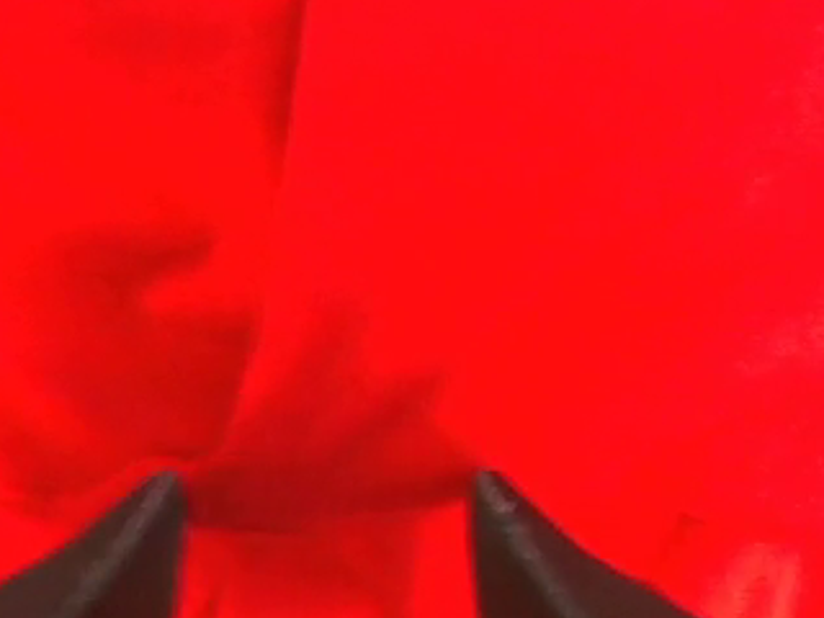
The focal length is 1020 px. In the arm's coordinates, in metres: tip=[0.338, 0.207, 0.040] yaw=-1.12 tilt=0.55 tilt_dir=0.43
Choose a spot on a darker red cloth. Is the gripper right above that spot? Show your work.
Darker red cloth: at (632, 122)
Going straight down, the gripper lands at: (323, 449)
Gap right in the image ≈ 0.047 m
Gap up in the image ≈ 0.052 m
Image right, in the arm's axes = (cos(yaw), sin(yaw)) = (cos(-1.12), sin(-1.12)) = (0.436, -0.900)
Image up, in the arm's axes = (-sin(yaw), cos(yaw)) = (0.900, 0.436)
Move = gap right × image right + gap up × image up = 0.047 × (0.436, -0.900) + 0.052 × (0.900, 0.436) = (0.067, -0.020) m
Goal = tip + move = (0.338, 0.207) + (0.067, -0.020) = (0.405, 0.187) m
Length of the move = √(0.067² + (-0.020)²) = 0.070 m
Lined up (within 0.02 m)? 0.070 ≥ 0.02, so no
